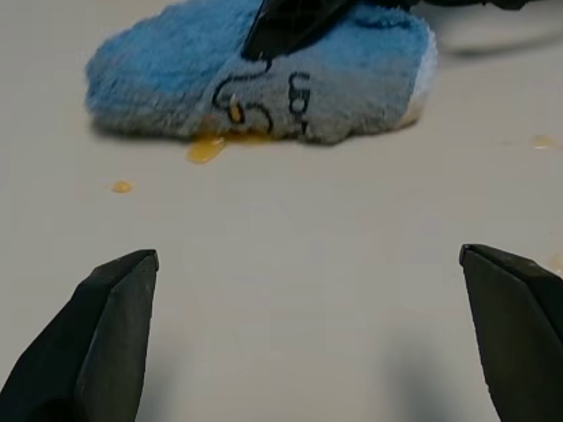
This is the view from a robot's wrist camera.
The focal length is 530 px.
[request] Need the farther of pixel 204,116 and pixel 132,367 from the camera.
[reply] Pixel 204,116
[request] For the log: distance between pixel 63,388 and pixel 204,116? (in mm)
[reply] 191 millimetres
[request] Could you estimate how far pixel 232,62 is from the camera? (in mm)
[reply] 244 millimetres
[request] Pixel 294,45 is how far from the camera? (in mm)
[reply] 245 millimetres
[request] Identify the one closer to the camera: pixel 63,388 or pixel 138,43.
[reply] Pixel 63,388
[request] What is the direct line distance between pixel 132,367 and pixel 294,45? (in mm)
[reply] 181 millimetres
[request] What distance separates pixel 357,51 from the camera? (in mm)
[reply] 245 millimetres
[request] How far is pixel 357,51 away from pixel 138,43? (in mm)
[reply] 103 millimetres
